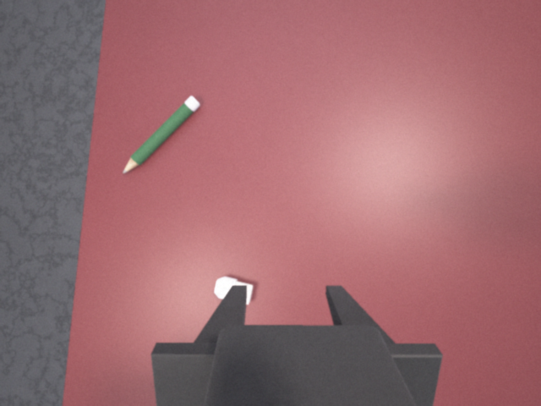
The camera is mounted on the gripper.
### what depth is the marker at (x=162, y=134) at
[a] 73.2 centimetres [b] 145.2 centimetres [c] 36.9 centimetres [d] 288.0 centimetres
[c] 36.9 centimetres

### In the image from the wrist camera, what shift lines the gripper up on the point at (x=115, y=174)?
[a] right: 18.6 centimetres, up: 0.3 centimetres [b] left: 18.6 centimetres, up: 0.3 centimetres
[b] left: 18.6 centimetres, up: 0.3 centimetres

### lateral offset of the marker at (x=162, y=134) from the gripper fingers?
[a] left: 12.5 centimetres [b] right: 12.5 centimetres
[a] left: 12.5 centimetres

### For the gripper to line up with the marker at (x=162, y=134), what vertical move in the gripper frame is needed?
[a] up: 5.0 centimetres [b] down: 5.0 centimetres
[a] up: 5.0 centimetres

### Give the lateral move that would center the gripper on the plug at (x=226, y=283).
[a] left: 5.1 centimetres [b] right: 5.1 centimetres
[a] left: 5.1 centimetres

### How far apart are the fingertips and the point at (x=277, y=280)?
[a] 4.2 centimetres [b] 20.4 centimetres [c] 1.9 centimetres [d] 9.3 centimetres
[b] 20.4 centimetres

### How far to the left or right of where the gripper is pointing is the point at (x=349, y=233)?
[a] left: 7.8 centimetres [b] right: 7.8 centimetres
[b] right: 7.8 centimetres

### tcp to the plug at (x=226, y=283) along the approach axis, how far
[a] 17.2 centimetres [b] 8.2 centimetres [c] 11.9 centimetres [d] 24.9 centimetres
[a] 17.2 centimetres

